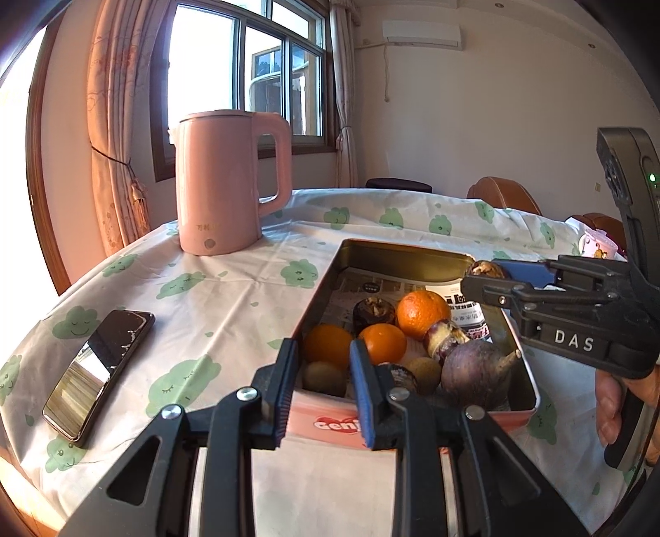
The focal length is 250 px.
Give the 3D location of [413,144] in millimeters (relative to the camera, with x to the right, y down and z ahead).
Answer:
(891, -1364, 2115)

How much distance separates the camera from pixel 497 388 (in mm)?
110

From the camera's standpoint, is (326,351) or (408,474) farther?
(326,351)

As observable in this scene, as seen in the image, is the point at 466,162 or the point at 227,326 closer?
the point at 227,326

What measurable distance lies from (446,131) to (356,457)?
263.7cm

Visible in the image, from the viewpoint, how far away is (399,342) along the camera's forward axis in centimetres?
16.4

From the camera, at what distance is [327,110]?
193.6 centimetres

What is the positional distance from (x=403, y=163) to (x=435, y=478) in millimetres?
2660

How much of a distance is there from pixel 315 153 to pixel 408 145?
3.254ft

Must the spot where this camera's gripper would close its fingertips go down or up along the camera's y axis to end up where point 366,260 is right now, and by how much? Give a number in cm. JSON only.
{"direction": "up", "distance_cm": 6.0}

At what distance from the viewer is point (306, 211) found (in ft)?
1.417

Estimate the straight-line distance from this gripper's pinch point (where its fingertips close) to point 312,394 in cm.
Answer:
2.7

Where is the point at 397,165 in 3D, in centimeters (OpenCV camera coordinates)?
(75.9, -118.9, 228.6)

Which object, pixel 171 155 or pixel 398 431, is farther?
pixel 171 155

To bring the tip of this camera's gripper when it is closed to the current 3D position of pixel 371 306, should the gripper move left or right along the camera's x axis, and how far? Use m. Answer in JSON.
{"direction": "right", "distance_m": 0.040}

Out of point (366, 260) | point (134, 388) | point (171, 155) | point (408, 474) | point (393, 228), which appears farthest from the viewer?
point (171, 155)

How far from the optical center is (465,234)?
15.94 inches

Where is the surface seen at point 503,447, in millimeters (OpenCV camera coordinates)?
(52, 47, 47)

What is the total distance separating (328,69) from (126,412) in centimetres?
262.5

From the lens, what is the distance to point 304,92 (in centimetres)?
175.6

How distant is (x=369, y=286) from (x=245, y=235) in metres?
0.209

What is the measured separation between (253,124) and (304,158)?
1631mm

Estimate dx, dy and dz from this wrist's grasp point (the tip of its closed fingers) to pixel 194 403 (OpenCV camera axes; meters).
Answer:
(-0.087, 0.047, 0.011)

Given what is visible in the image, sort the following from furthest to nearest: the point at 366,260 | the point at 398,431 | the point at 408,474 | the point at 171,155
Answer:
the point at 171,155
the point at 366,260
the point at 398,431
the point at 408,474

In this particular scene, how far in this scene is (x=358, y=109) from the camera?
2.115 metres

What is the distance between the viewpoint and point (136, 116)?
1.908 ft

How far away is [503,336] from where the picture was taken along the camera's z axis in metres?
0.149
